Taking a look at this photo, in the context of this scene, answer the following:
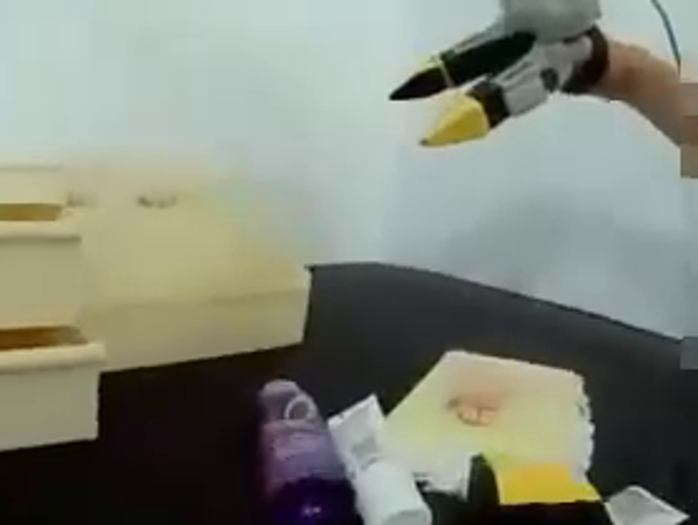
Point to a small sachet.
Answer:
[641,508]

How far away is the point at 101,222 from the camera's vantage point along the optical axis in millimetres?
448

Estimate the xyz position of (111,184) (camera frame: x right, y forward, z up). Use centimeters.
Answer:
(-24.5, 50.9, 8.0)

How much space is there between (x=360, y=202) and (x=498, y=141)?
0.231 m

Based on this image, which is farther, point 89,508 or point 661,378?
point 661,378

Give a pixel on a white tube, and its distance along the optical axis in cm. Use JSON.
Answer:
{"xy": [370, 473], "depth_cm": 23.6}

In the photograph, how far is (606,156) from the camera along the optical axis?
614 mm

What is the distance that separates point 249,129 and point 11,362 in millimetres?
496

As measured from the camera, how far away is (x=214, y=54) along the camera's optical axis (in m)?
0.595

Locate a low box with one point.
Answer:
(184, 277)

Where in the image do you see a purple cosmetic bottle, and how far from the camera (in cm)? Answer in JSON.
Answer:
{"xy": [292, 445], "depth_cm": 24.1}

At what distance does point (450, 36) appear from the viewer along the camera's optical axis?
2.459 ft

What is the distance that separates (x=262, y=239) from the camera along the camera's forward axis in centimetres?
51.0

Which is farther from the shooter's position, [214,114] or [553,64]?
[214,114]

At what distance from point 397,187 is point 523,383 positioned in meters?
0.538

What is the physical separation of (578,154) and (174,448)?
0.592m

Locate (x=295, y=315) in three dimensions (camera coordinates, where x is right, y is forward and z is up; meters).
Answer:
(-0.045, 0.450, -0.045)

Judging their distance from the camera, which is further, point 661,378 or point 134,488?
point 661,378

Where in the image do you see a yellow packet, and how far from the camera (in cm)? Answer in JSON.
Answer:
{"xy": [488, 413], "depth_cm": 31.4}

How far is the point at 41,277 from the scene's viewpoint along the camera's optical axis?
24.0 centimetres

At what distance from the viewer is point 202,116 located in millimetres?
604

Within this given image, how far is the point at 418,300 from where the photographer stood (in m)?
0.661
